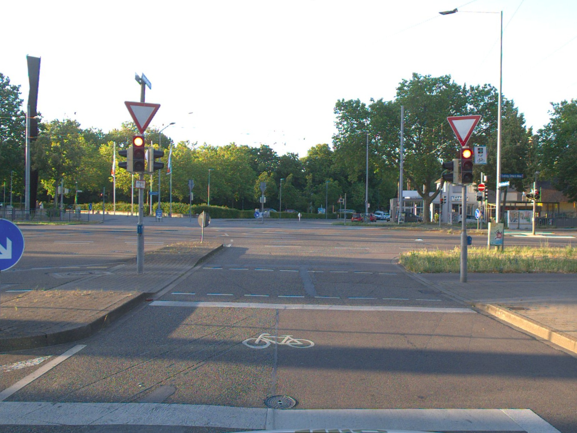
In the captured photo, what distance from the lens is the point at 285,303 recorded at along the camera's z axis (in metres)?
10.3

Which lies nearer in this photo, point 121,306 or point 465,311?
point 121,306

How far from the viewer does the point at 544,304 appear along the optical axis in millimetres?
9845

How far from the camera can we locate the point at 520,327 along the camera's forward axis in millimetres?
8377

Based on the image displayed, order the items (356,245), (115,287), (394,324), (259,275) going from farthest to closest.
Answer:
(356,245), (259,275), (115,287), (394,324)

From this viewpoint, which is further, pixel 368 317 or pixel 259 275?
pixel 259 275

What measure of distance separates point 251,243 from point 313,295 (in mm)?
14796

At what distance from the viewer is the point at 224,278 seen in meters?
13.8

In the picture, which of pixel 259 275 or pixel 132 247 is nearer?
pixel 259 275

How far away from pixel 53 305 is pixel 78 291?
159 cm

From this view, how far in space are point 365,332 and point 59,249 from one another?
54.8 ft

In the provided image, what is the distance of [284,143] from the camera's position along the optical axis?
40298 mm

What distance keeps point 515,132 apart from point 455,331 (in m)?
55.1

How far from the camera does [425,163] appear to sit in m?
62.8

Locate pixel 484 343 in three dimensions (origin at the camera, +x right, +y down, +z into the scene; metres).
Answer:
(2.46, 1.53, 7.25)

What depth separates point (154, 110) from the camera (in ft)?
46.2

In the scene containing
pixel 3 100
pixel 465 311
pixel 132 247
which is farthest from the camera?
pixel 3 100

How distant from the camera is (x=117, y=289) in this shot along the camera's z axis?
11.3 meters

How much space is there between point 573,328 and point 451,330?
5.25 feet

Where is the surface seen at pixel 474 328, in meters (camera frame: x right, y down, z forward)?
(2.69, 1.55, 8.35)

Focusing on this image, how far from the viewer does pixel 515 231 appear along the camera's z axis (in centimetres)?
3876

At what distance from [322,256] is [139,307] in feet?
38.1

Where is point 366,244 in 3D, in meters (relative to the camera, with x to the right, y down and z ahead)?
(3.68, 1.23, 27.20)
